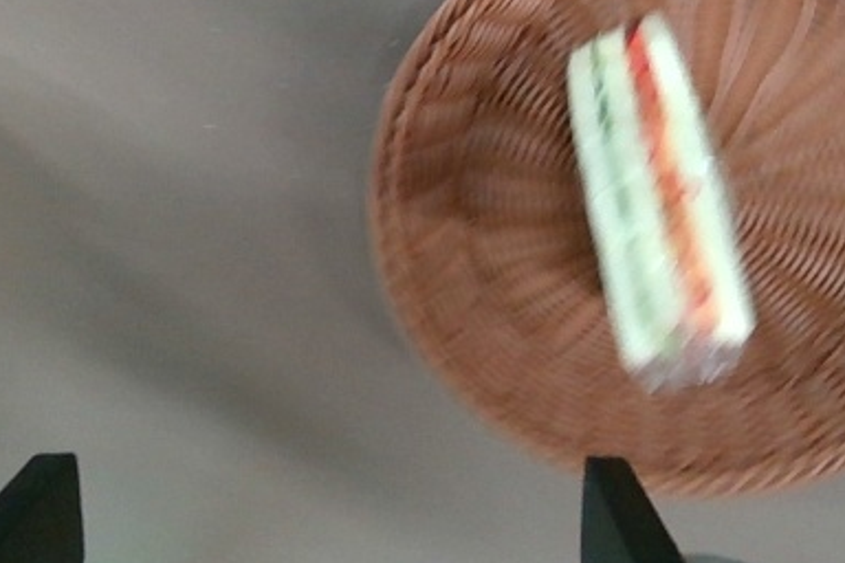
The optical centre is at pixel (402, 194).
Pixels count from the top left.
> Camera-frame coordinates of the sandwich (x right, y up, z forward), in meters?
(0.102, -0.005, 0.337)
